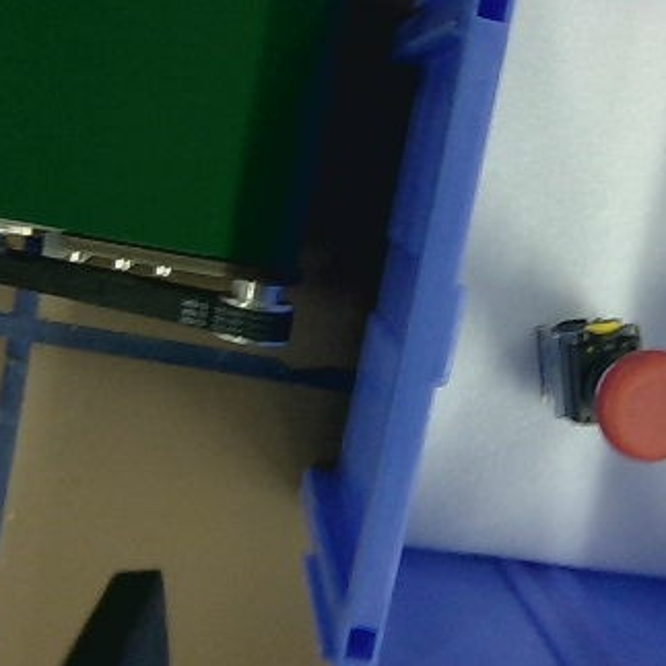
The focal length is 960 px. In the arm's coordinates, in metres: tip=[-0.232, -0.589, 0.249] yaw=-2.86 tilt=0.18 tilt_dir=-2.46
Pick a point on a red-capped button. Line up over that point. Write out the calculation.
Red-capped button: at (648, 394)
Spot straight below the gripper: (309, 355)
Offset right in the image ≈ 0.103 m
Offset up in the image ≈ -0.002 m
Image right, in the arm's axes = (cos(yaw), sin(yaw)) = (cos(-2.86), sin(-2.86)) = (-0.961, -0.278)
Image up, in the arm's axes = (-sin(yaw), cos(yaw)) = (0.278, -0.961)
Move = offset right × image right + offset up × image up = 0.103 × (-0.961, -0.278) + (-0.002) × (0.278, -0.961) = (-0.100, -0.027) m
Goal = tip + move = (-0.232, -0.589) + (-0.100, -0.027) = (-0.332, -0.616) m
Length of the move = √((-0.100)² + (-0.027)²) = 0.104 m
Lined up to begin with (within 0.02 m)? 0.104 ≥ 0.02, so no
